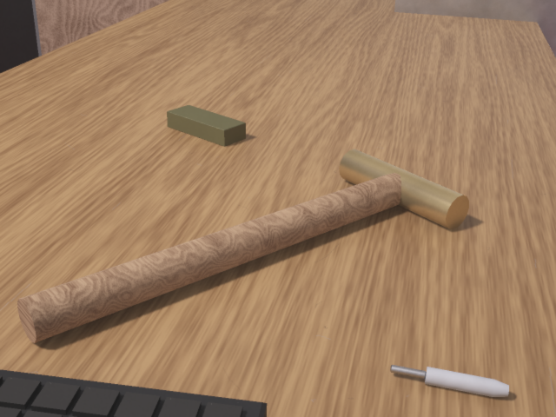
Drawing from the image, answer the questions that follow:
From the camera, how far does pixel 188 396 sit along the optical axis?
316 millimetres

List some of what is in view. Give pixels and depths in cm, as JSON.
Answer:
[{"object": "plug", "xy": [456, 380], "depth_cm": 34.2}]

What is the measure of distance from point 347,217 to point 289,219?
0.051m

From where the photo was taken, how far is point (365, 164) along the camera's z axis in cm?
54.7

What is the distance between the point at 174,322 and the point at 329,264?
11.5 cm

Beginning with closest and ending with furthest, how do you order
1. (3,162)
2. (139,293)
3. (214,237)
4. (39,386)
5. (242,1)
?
1. (39,386)
2. (139,293)
3. (214,237)
4. (3,162)
5. (242,1)

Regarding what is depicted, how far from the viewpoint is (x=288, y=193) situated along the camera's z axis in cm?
55.1

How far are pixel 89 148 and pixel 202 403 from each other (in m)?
0.371

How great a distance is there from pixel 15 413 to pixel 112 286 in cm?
9.8

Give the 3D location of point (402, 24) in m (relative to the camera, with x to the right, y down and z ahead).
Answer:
(0.213, -0.313, 1.175)

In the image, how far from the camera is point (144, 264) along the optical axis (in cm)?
39.8

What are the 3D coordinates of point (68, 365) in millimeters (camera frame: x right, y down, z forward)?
(-108, 81, 355)

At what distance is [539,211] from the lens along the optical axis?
0.534 metres

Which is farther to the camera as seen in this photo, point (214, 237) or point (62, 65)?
point (62, 65)

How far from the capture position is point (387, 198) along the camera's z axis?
51.0cm

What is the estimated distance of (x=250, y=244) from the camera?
17.19 inches

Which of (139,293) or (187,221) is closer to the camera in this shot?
(139,293)

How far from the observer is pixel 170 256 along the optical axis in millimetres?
408
